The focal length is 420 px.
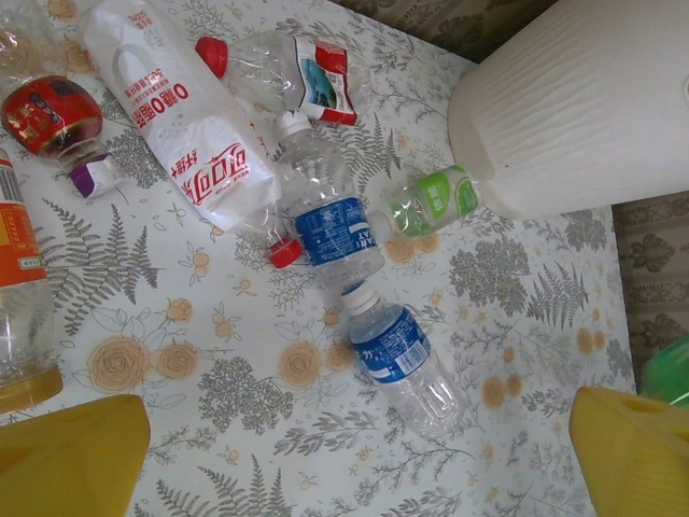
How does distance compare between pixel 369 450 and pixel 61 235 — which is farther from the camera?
pixel 369 450

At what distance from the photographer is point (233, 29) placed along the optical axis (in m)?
0.397

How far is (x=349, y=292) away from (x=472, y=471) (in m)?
0.266

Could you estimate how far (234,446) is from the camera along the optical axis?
0.341 m

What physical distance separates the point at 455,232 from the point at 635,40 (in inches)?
9.84

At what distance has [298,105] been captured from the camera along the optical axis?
0.386 m

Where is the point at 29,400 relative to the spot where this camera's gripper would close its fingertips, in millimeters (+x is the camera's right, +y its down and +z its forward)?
(-190, 49, 152)

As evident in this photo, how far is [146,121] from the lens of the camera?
318 mm

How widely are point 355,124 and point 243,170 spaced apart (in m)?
0.168

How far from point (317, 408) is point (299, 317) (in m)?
0.085

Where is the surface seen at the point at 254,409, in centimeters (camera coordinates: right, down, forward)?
(-7.9, 12.8, 35.5)

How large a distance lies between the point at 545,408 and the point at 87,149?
58.5 centimetres

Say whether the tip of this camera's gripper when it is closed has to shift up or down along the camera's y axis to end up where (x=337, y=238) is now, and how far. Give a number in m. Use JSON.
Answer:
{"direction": "up", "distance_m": 0.052}

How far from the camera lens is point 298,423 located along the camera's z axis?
1.224ft

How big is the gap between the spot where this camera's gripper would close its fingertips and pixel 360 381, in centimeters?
33.0

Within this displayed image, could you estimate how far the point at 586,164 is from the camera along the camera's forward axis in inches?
16.14

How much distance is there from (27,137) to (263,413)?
264 mm

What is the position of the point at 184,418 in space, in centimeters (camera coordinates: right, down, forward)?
(-12.8, 12.4, 32.5)

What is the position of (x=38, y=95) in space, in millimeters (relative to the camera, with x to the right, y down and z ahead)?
(-194, -103, 260)

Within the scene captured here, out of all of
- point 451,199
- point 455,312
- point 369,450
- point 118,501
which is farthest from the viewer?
point 455,312

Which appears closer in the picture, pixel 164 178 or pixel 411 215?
pixel 164 178

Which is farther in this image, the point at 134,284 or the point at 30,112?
the point at 134,284

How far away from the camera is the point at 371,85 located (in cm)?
47.5

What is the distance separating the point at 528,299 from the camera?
0.568m

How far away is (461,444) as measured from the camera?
1.536ft

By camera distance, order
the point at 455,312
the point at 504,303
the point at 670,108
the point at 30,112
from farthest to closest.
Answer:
the point at 504,303
the point at 455,312
the point at 670,108
the point at 30,112

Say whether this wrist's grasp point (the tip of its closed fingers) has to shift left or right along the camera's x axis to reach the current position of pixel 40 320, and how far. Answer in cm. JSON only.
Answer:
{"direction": "left", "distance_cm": 19.3}
